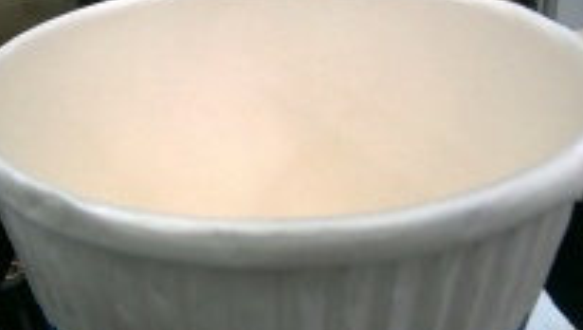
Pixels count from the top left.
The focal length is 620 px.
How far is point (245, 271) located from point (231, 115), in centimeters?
6.3 centimeters.
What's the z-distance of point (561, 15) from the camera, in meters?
2.015 meters.
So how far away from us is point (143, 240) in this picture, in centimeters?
5.1 centimeters.
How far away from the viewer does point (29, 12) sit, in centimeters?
230.1 centimeters.
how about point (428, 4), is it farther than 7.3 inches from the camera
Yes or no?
No.
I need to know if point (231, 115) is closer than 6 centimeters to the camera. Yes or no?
No.
